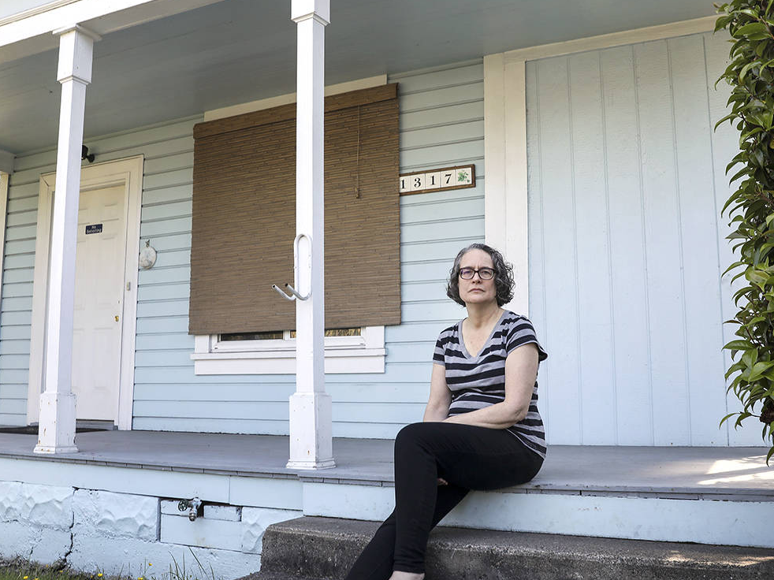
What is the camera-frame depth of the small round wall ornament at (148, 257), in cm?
503.5
